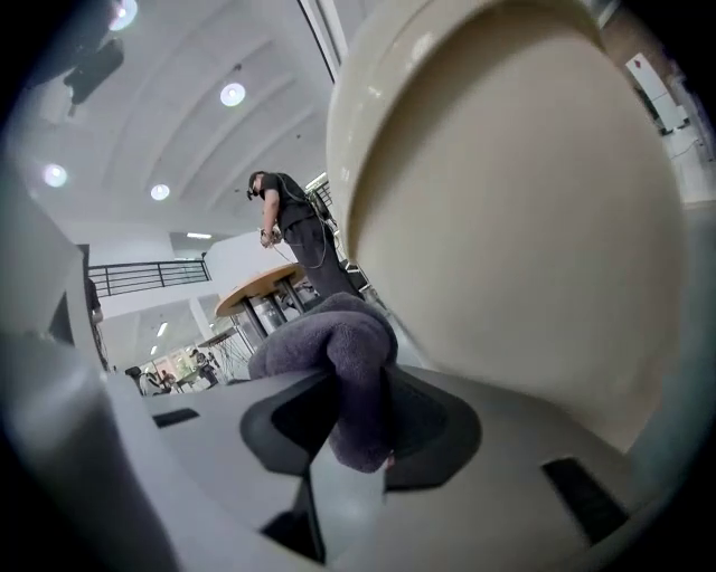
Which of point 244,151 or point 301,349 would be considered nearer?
point 301,349

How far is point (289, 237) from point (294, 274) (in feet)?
1.392

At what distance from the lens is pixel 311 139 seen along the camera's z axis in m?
4.851

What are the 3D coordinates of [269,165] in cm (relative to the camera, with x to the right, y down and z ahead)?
(-331.6, -422.0, 503.4)

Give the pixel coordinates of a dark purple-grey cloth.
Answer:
(335,368)

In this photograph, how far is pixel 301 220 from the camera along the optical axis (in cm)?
118.2

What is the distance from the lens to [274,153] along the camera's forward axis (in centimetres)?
466.6

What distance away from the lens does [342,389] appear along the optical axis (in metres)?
0.087

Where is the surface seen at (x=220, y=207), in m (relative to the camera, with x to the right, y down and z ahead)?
(-5.518, -2.934, 5.273)

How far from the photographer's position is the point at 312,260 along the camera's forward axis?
1176 mm

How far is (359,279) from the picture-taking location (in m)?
2.736

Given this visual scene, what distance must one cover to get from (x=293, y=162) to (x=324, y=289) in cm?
671.9

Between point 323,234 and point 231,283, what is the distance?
4470 millimetres

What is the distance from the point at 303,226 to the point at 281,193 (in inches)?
14.78

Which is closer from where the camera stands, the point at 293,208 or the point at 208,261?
the point at 293,208

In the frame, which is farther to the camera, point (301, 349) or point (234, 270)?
point (234, 270)

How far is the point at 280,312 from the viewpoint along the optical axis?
1708mm

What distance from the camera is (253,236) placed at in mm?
3952
